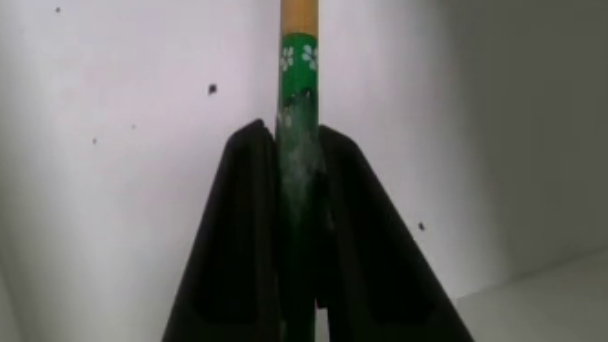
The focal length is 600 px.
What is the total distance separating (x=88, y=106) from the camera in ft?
0.741

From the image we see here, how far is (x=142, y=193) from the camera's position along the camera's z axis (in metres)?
0.232

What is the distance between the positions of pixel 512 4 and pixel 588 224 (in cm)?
10.4

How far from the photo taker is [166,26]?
0.227 meters

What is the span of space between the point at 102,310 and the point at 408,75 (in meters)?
0.159

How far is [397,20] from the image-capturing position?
25.1cm

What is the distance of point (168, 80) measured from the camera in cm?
22.9

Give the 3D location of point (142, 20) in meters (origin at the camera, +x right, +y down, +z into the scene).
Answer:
(-0.063, -0.059, 0.225)

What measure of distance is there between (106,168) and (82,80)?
0.117 ft

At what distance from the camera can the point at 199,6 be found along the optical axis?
0.229 meters

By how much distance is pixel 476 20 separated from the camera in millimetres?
259

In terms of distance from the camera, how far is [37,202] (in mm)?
226

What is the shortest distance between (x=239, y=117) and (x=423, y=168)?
82 mm

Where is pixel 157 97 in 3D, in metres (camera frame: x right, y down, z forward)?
(-0.058, -0.029, 0.228)

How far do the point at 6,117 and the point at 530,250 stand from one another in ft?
0.754

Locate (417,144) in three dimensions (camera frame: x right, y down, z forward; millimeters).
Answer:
(47, -11, 257)

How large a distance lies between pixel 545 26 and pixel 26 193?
0.230 m

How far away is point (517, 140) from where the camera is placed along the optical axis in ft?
0.878
